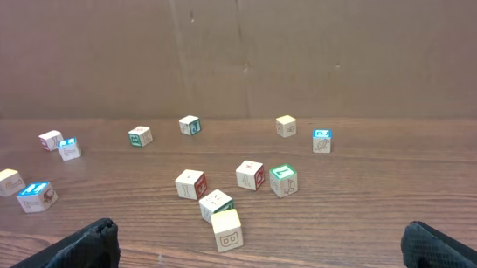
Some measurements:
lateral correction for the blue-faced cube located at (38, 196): left
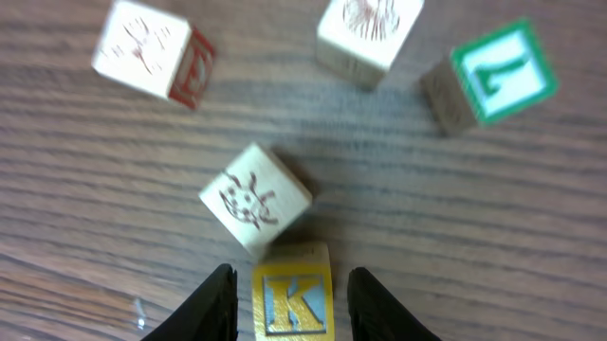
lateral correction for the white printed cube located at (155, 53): left
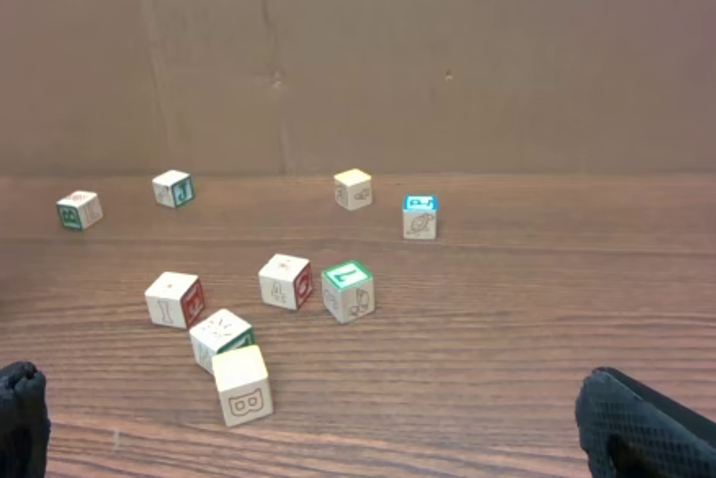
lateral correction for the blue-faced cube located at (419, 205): right
